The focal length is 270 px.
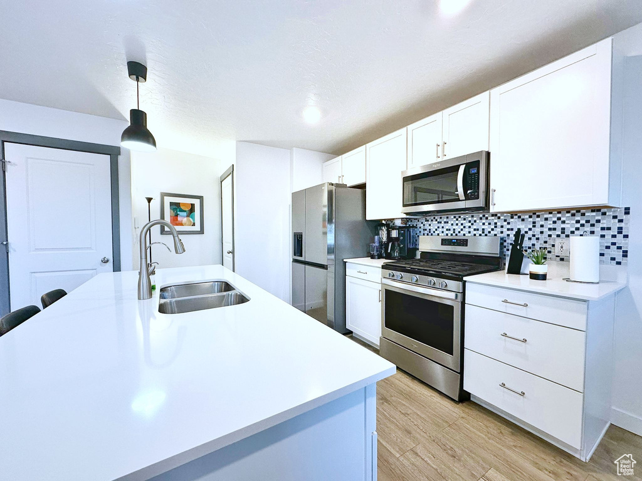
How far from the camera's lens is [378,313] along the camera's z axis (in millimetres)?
2557

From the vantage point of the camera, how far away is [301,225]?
3.46m

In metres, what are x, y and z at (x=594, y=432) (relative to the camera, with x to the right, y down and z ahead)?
(1.47, 1.03, 1.44)

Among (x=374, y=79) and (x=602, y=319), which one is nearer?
(x=602, y=319)

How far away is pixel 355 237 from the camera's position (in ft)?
10.2

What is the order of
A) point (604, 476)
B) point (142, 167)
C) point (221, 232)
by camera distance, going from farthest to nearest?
point (221, 232), point (142, 167), point (604, 476)

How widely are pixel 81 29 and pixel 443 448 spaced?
3.11 metres

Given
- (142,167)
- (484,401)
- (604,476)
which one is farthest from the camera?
(142,167)

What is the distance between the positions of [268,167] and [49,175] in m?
2.21

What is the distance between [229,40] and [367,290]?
2.27 meters

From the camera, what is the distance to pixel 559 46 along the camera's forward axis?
167 centimetres

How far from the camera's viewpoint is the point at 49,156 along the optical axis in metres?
2.55

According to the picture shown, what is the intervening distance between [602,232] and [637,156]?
18.2 inches

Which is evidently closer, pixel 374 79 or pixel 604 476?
pixel 604 476

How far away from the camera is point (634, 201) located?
5.14ft

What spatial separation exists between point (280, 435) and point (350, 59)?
2.06 meters

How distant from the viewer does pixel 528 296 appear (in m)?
1.51

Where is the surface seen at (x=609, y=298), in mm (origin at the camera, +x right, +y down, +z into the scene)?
(1636, 329, 1516)

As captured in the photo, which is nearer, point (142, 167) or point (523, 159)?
point (523, 159)

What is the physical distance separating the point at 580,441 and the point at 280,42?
2.73 metres

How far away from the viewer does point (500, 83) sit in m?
2.13

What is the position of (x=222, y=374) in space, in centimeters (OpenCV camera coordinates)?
(-24, 33, 67)

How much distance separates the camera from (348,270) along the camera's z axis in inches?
117
